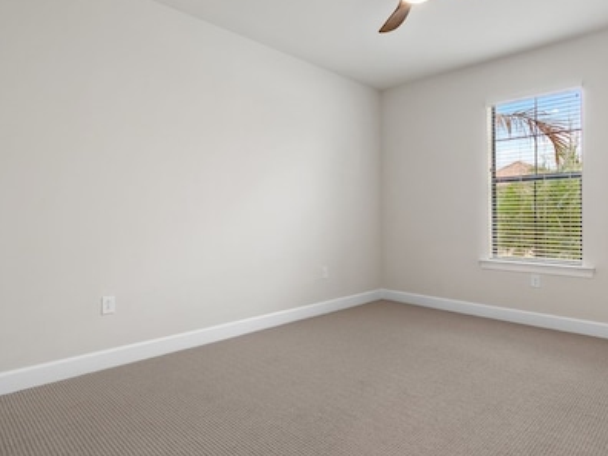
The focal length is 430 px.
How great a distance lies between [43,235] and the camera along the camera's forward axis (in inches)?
115

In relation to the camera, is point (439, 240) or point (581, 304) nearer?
point (581, 304)

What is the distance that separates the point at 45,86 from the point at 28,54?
203mm

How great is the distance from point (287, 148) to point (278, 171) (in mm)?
275

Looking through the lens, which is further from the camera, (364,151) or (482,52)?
(364,151)

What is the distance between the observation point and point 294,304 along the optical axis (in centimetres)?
449

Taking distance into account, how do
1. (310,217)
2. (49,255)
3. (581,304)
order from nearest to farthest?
(49,255)
(581,304)
(310,217)

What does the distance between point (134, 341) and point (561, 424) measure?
9.27 feet

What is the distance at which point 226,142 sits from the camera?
387 centimetres

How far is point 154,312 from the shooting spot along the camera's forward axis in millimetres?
3438

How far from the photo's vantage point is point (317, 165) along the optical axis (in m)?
4.69

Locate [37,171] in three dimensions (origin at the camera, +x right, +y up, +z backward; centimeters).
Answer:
(-167, 36, -288)

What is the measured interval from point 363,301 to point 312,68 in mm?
2754

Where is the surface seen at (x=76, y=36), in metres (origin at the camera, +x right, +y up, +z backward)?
(-1.52, 1.30, -3.02)

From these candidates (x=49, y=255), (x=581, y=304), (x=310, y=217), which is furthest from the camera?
(x=310, y=217)

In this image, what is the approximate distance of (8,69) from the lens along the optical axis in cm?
276

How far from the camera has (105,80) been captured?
124 inches

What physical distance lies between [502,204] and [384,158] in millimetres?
1634

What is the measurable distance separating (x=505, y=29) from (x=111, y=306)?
3.84 meters

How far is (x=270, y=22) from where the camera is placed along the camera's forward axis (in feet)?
12.0

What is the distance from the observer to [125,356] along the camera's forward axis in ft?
10.7

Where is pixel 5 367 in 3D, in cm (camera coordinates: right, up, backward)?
(-178, -84, -278)

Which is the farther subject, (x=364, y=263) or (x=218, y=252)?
(x=364, y=263)
